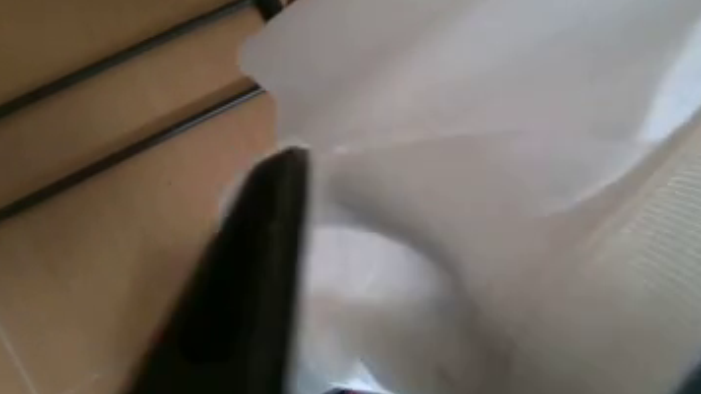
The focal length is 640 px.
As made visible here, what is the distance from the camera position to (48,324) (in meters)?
1.143

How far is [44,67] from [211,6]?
327 mm

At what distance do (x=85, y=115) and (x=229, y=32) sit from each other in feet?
1.014

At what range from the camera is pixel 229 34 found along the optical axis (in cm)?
124.4

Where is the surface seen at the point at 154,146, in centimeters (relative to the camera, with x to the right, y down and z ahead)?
(-36.3, -9.4, 120.0)

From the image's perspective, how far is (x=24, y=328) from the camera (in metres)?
1.135

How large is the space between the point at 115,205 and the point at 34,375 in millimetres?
326

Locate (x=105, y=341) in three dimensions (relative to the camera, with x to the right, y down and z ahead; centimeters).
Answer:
(-43.9, 25.9, 115.7)

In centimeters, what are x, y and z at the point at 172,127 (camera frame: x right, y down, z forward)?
(-33.2, -13.1, 120.6)

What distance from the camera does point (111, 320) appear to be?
45.79 inches

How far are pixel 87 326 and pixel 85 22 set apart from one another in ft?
1.827

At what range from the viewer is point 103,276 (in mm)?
1167

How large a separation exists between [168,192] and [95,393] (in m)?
0.380

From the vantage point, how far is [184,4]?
4.053 ft

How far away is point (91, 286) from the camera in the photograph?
1.162m

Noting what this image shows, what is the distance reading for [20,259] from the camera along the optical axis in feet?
3.754

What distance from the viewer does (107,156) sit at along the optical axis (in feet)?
3.877
